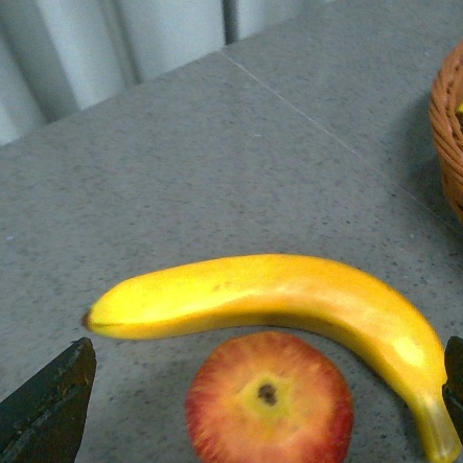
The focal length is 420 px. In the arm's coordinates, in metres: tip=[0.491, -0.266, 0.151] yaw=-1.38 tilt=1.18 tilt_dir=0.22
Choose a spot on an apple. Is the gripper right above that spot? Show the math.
Apple: pixel (268, 413)
Going straight down, the gripper lands at: (260, 418)
Error right in the image ≈ 0.002 m
Error up in the image ≈ 0.002 m
Image right, in the arm's axes = (cos(yaw), sin(yaw)) = (cos(-1.38), sin(-1.38)) = (0.190, -0.982)
Image up, in the arm's axes = (-sin(yaw), cos(yaw)) = (0.982, 0.190)
Move = error right × image right + error up × image up = 0.002 × (0.190, -0.982) + 0.002 × (0.982, 0.190) = (0.002, -0.002) m
Goal = tip + move = (0.491, -0.266) + (0.002, -0.002) = (0.493, -0.268) m
Length of the move = √(0.002² + (-0.002)²) = 0.003 m
Lined up (within 0.02 m)? 0.003 < 0.02, so yes
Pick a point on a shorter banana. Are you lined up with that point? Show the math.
Shorter banana: pixel (277, 297)
Going straight down, the gripper lands at: (260, 418)
Error right in the image ≈ 0.011 m
Error up in the image ≈ 0.066 m
Image right, in the arm's axes = (cos(yaw), sin(yaw)) = (cos(-1.38), sin(-1.38)) = (0.190, -0.982)
Image up, in the arm's axes = (-sin(yaw), cos(yaw)) = (0.982, 0.190)
Move = error right × image right + error up × image up = 0.011 × (0.190, -0.982) + 0.066 × (0.982, 0.190) = (0.067, 0.002) m
Goal = tip + move = (0.491, -0.266) + (0.067, 0.002) = (0.558, -0.264) m
Length of the move = √(0.067² + 0.002²) = 0.067 m
Lined up (within 0.02 m)? 0.067 ≥ 0.02, so no
